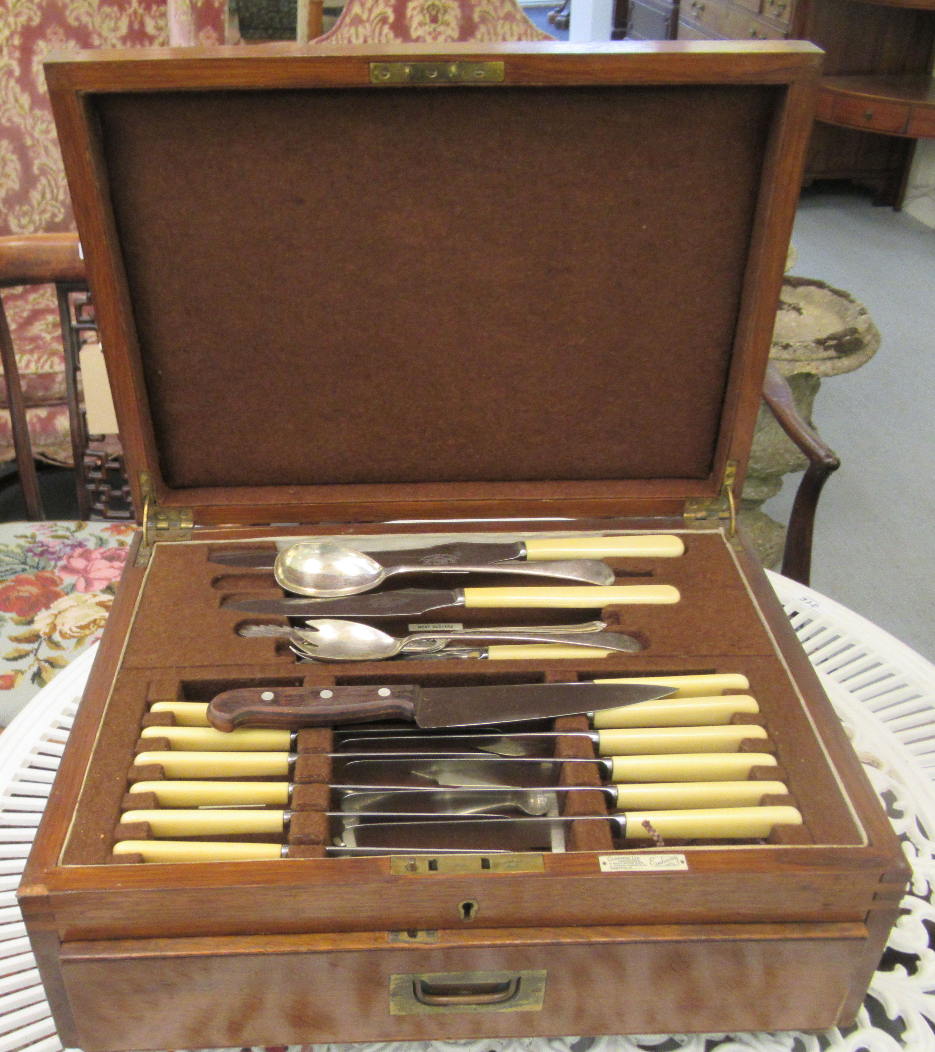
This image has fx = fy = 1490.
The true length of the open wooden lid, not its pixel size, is 42 cm.
